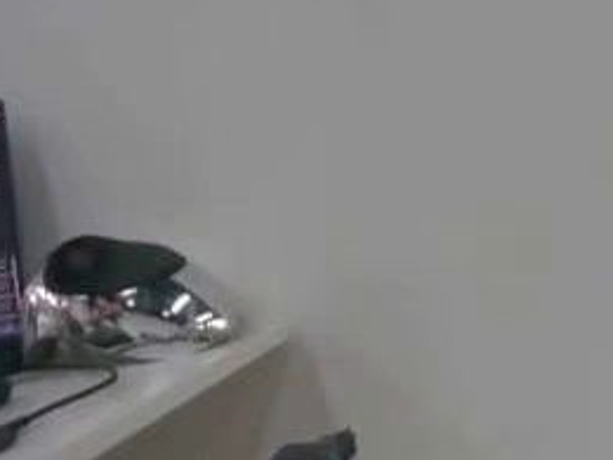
Seen from the camera, pixel (128, 20) lies at a depth of 32.3 in.
Pixel (383, 317) appears at a camera distance of 29.0 in.
Between pixel (251, 145) and pixel (159, 366), the lens is nearest to pixel (159, 366).
Measured from the camera, pixel (498, 430) is 27.5 in away.
In this image, the depth of pixel (524, 74) is roughly 26.3 in.
Straight-line distance, pixel (159, 366) to pixel (498, 430): 12.0 in.
